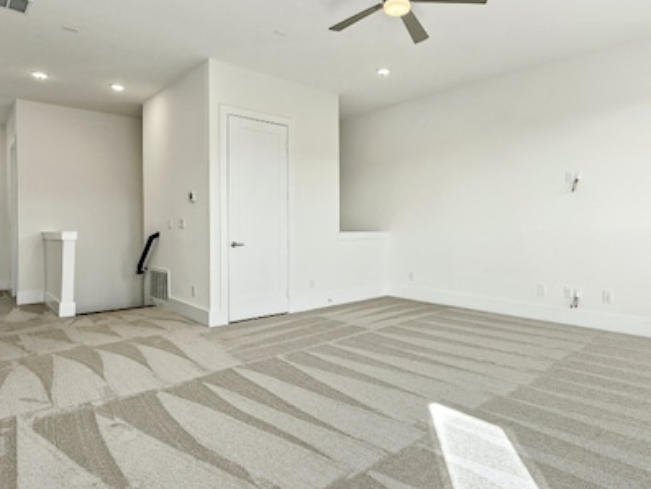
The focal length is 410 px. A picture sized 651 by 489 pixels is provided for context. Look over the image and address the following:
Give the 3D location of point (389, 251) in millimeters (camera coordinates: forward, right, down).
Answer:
(6713, 1104, 117)

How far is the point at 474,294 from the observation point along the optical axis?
542 centimetres

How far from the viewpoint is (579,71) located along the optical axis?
169 inches

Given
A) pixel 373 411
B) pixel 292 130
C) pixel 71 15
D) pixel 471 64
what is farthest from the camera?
pixel 292 130

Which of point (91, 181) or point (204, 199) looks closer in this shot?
point (204, 199)

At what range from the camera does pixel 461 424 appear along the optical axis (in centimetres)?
233

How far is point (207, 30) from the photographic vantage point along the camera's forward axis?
13.4 ft

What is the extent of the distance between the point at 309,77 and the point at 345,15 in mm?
1694

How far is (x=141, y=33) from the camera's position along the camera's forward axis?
4.23 meters

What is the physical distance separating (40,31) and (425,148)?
4.67 meters

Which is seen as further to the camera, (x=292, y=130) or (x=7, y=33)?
(x=292, y=130)

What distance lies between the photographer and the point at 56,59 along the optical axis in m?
5.00

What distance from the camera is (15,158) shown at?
274 inches

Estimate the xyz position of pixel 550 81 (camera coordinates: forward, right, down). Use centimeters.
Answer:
(455, 269, -194)

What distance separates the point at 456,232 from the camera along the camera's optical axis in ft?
18.6

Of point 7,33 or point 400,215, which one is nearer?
point 7,33

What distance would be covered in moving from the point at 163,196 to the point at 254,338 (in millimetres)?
2881

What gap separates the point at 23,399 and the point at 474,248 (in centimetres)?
479

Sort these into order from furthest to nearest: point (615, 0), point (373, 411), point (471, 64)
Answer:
point (471, 64) > point (615, 0) > point (373, 411)

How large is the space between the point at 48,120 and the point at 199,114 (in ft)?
10.9

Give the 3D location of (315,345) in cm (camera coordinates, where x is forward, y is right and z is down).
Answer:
(397, -6, 95)

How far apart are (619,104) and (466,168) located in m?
1.94

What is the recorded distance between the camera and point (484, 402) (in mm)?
2591
